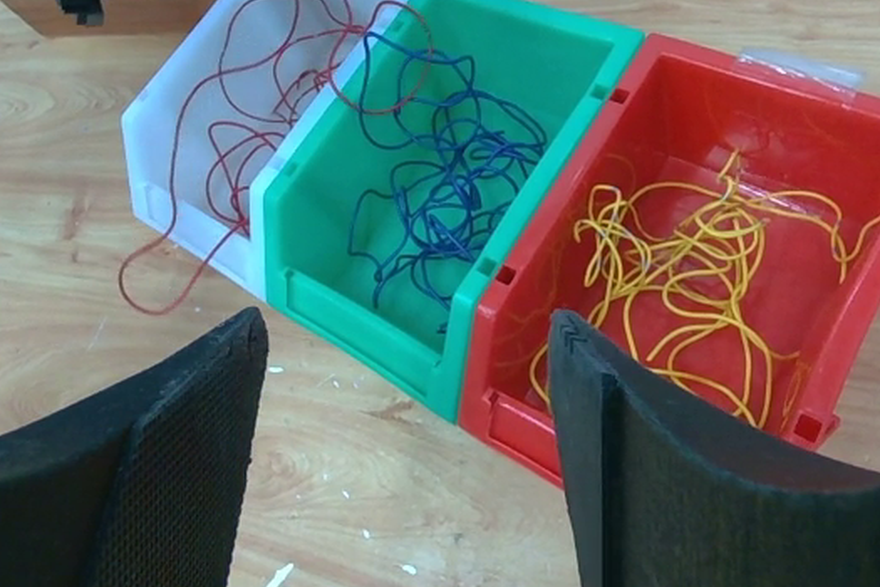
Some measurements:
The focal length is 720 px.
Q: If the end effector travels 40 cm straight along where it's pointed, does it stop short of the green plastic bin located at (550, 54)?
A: No.
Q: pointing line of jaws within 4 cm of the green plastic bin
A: No.
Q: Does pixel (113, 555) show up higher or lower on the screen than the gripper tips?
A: Lower.
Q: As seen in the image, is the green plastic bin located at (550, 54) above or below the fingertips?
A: Above.
